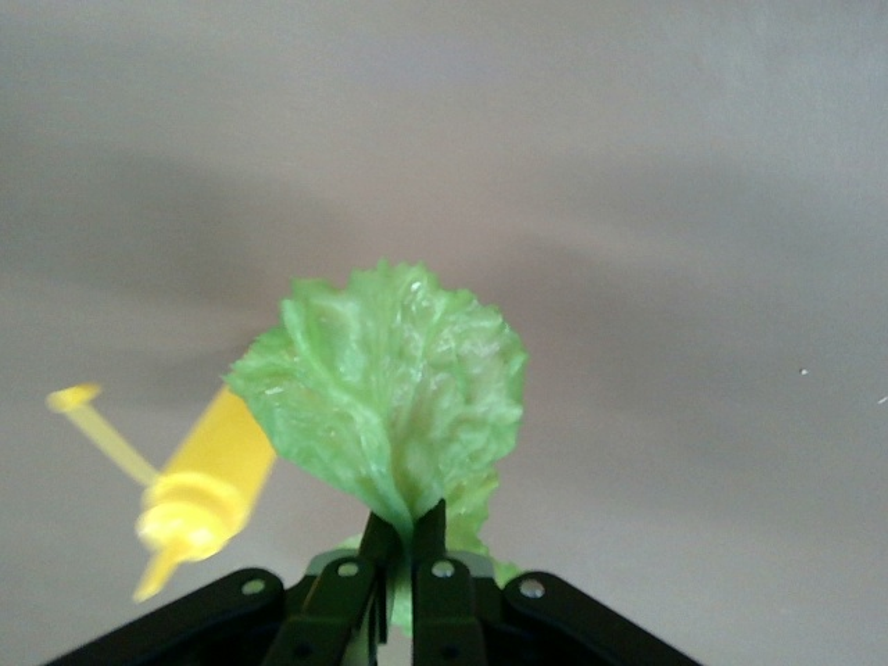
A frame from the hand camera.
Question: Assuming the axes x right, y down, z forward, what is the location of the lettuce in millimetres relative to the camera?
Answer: (-17, 14, 147)

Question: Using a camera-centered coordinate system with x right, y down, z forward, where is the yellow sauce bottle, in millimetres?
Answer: (-113, 76, 243)

